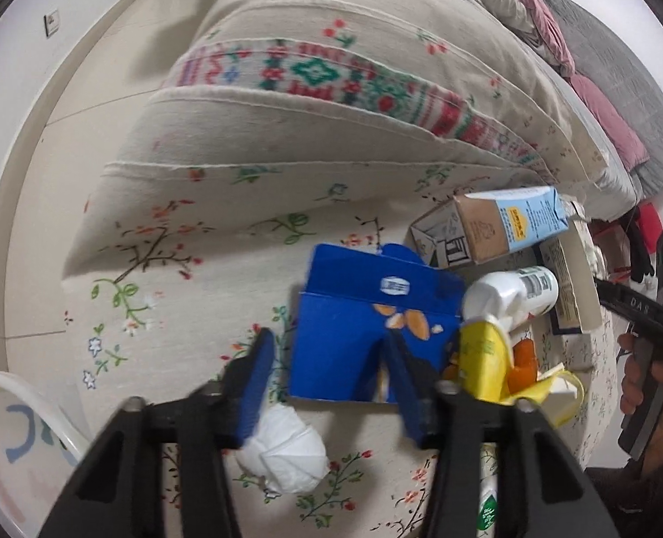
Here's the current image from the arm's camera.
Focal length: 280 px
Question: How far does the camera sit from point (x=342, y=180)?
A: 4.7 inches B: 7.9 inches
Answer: A: 4.7 inches

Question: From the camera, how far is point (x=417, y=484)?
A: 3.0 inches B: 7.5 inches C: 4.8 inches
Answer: C: 4.8 inches

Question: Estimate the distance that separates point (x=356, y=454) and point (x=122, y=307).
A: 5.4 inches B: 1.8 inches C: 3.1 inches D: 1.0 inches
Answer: A: 5.4 inches

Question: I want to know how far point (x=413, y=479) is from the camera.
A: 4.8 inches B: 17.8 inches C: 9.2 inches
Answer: A: 4.8 inches

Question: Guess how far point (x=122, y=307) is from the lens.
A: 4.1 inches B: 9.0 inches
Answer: A: 4.1 inches

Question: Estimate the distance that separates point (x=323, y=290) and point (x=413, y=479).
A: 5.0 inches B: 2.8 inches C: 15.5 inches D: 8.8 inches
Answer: A: 5.0 inches

